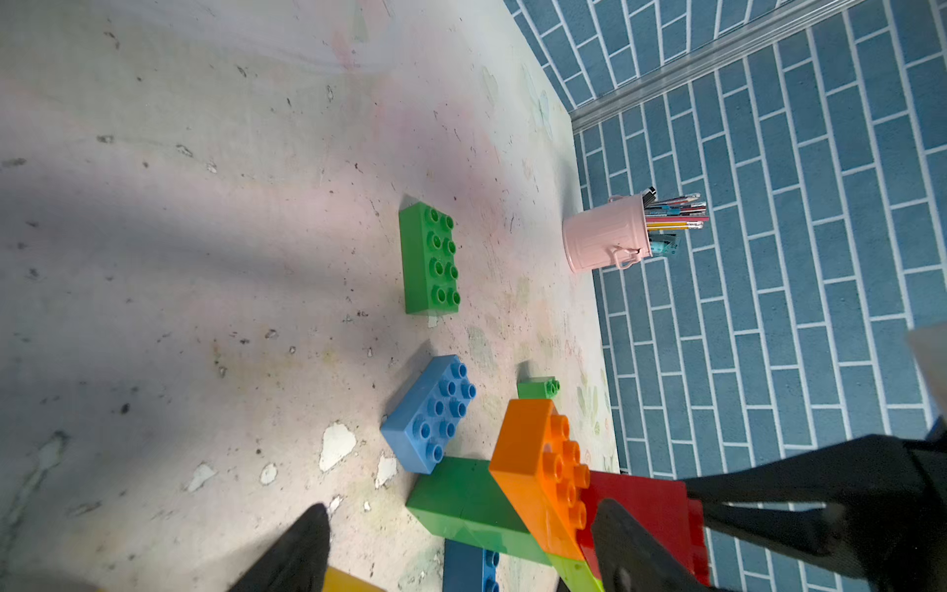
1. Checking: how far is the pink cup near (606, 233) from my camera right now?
Depth: 19.5 inches.
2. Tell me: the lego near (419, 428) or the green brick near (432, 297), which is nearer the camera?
Should be the lego.
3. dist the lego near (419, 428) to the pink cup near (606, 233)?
Around 17.2 inches.
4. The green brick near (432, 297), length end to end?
Estimated 2.6 inches.
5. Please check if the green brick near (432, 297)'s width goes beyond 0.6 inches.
yes
